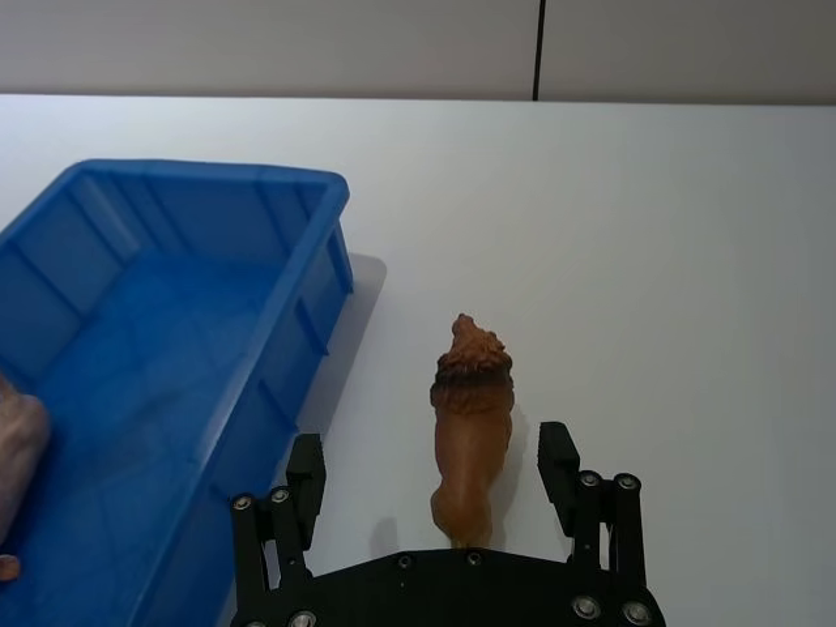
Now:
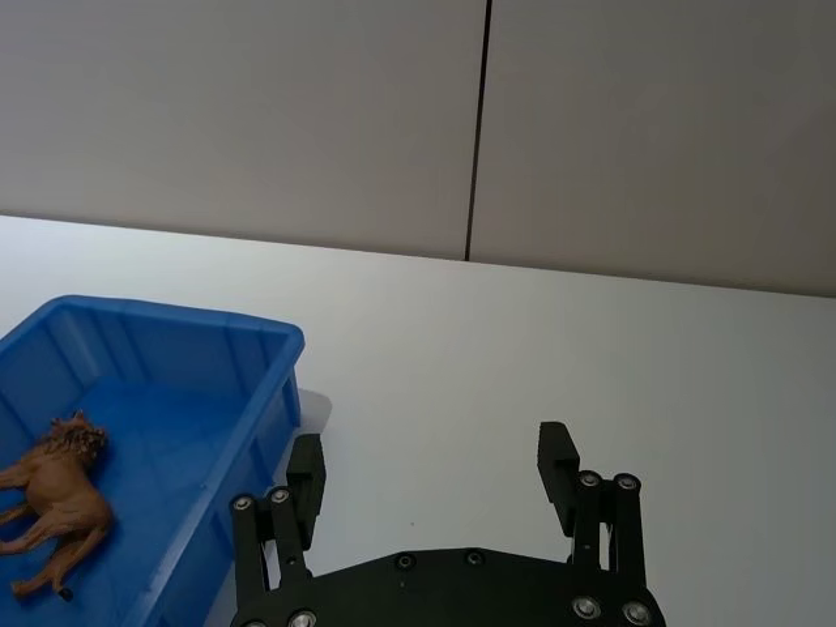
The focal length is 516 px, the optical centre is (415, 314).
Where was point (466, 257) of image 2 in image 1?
[535, 97]
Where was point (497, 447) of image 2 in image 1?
[579, 308]
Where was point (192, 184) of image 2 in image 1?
[215, 34]
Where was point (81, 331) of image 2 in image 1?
[109, 199]
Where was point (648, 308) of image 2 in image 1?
[768, 141]
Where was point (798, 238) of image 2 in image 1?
out of view
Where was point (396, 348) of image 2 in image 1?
[457, 204]
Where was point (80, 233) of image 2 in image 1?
[107, 104]
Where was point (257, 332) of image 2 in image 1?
[294, 185]
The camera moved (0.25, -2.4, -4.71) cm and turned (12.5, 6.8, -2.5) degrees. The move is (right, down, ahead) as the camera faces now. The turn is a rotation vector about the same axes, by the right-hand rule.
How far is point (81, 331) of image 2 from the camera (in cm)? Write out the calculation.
Same point in image 1: (109, 199)
Lens distortion: small
Without the rotation = (109, 199) rotated by (-12.5, -6.8, 2.5) degrees = (33, 294)
Disparity in x = 33 - 81 = -48 px
Pixels from centre = 33 - 415 = -382 px
Depth = (focal length · move right - pixels from centre · move ahead) / disparity = (516 · 0.25 - (-382) · (-4.71)) / (-48) = (129 - 1799.22) / (-48) = -1670.22 / (-48) = 34.8 cm
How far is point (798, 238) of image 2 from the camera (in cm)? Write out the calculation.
Same point in image 1: out of view, so can't triangulate
Depth ≈ 45.4 cm
